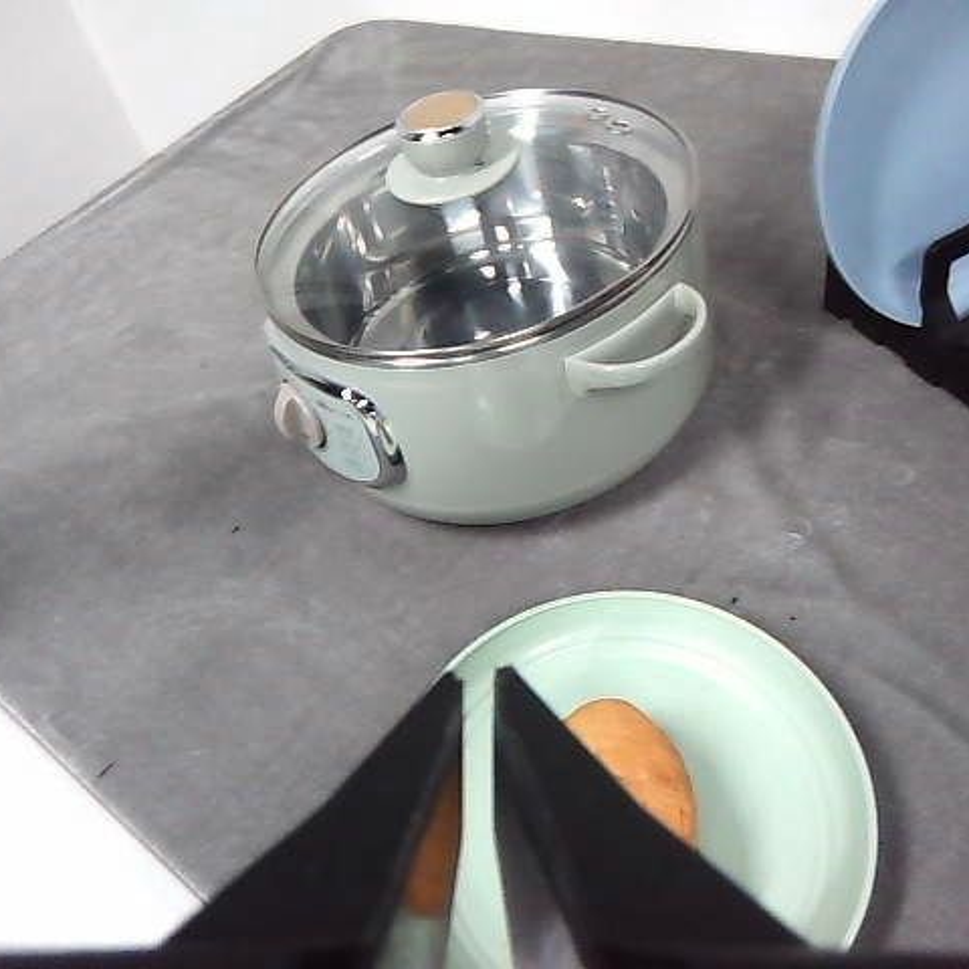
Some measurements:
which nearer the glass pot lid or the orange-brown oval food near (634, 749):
The orange-brown oval food.
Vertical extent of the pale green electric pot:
19.0 centimeters.
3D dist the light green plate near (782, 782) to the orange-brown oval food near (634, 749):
7.4 centimeters.
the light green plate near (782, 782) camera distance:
38.3 centimeters.
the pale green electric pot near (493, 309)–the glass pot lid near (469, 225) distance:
5.3 centimeters.
